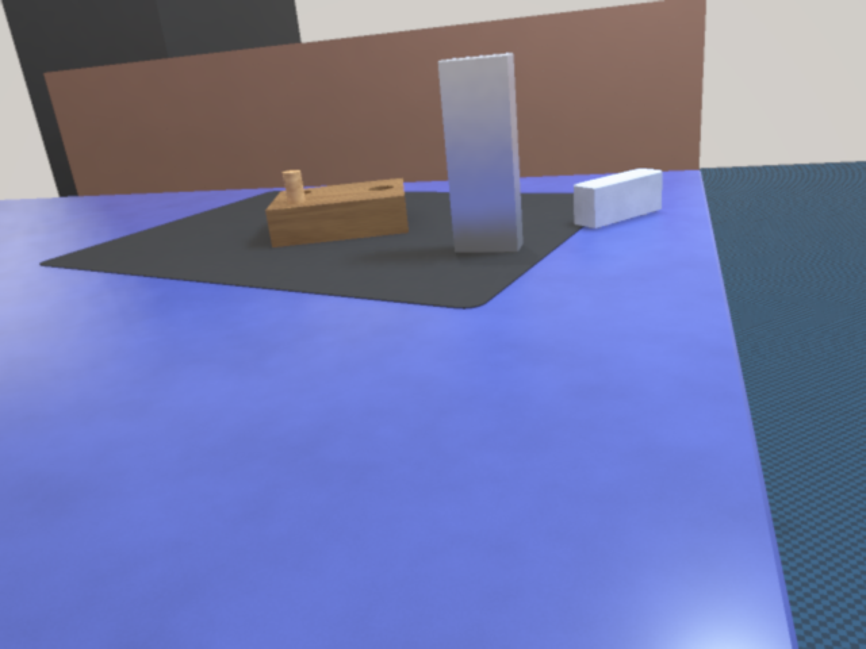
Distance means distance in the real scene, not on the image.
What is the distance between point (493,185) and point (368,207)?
About 14 cm.
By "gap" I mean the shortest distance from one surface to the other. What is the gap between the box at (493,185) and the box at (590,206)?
About 6 cm.
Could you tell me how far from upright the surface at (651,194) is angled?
About 0°.
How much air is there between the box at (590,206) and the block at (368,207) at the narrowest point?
About 14 cm.
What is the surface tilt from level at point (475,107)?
About 90°.
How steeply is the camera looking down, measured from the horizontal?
About 21°.
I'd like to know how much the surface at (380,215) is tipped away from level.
About 90°.
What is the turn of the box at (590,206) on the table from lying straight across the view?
About 33°.
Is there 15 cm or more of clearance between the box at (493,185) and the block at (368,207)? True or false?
False.
